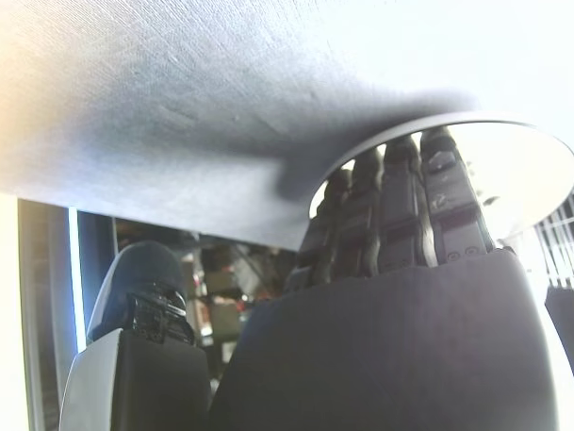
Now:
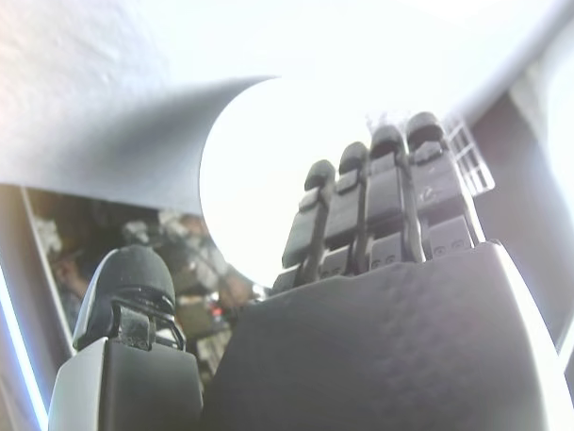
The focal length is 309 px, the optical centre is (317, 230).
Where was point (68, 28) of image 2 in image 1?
[252, 105]
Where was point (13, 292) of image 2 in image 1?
[86, 294]
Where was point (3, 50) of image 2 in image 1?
[178, 118]
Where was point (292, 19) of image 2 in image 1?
[474, 107]
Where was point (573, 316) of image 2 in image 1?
out of view
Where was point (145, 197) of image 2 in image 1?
[235, 232]
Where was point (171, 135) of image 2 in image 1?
[290, 192]
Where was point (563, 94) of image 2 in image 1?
out of view
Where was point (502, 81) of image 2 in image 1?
out of view
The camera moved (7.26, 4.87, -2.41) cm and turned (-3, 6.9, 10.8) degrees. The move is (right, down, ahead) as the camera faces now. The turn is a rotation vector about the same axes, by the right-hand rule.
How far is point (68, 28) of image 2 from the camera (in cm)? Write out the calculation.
In image 1: (252, 105)
Lens distortion: too large to triangulate
Estimated depth: about 15.5 cm
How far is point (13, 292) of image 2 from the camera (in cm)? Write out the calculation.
In image 1: (86, 294)
Lens distortion: too large to triangulate
Estimated depth: about 44.1 cm
